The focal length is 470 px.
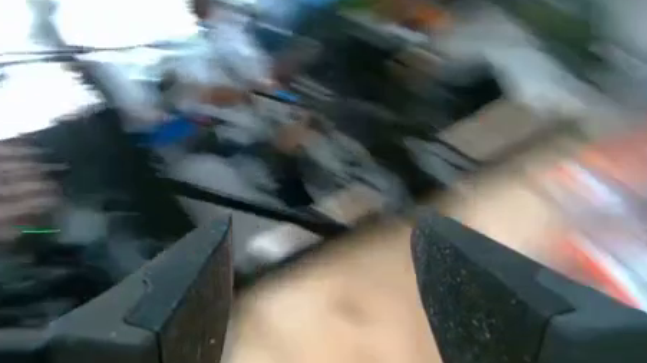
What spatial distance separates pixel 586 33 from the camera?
566 mm

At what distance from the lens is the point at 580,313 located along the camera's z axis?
0.065 metres

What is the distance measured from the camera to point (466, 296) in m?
0.083

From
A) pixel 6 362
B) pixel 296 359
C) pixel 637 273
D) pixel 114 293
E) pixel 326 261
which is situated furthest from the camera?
pixel 326 261

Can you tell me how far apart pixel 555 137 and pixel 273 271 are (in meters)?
0.498

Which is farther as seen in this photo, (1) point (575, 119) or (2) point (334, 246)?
(2) point (334, 246)

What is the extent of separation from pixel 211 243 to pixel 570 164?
65.1 cm

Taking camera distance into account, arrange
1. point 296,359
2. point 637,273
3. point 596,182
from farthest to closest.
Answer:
point 296,359 → point 596,182 → point 637,273

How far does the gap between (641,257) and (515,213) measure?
35.7cm

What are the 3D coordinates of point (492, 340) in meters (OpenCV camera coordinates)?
(0.026, 0.025, 0.077)

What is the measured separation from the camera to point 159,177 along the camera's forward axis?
776 millimetres

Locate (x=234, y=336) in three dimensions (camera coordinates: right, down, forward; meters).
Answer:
(-0.136, 0.233, 0.708)

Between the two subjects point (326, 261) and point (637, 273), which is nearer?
point (637, 273)

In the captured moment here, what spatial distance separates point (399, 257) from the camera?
663mm

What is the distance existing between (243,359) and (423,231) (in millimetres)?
591

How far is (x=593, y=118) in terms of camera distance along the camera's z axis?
590mm

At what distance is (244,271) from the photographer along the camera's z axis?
849 mm

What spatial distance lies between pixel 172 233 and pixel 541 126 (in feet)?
2.005

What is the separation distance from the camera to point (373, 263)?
68.6 cm

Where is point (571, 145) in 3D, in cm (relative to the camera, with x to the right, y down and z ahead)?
(34.4, -5.1, 68.0)

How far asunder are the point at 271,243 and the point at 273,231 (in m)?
0.023

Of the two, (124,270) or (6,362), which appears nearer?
(6,362)

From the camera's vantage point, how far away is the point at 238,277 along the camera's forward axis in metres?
0.849
